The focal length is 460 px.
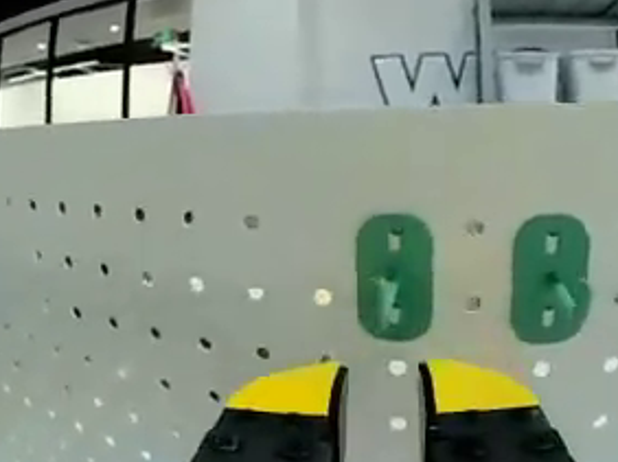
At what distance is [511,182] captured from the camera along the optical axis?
0.134 m

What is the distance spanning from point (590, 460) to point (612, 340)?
0.185 ft

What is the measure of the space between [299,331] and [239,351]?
2.8 cm

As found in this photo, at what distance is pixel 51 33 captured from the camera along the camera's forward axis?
151.17 inches

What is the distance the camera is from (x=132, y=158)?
179 mm

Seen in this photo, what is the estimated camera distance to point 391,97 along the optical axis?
2481 mm

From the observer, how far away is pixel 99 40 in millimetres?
3621

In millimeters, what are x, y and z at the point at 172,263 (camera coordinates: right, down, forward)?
(-55, 14, 182)

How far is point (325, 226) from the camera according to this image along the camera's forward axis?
0.157 meters

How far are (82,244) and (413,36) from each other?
253.6 centimetres

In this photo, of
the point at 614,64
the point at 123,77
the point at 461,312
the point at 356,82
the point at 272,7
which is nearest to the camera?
the point at 461,312

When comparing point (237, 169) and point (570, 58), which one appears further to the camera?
point (570, 58)

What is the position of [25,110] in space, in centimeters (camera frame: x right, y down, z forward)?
(-303.9, -108.8, 411.3)

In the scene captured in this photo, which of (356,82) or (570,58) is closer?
(570,58)

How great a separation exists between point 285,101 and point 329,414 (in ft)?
8.072

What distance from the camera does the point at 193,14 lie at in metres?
2.524

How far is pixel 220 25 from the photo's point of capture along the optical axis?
248.1cm

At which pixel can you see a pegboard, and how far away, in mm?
[112,307], 200 mm
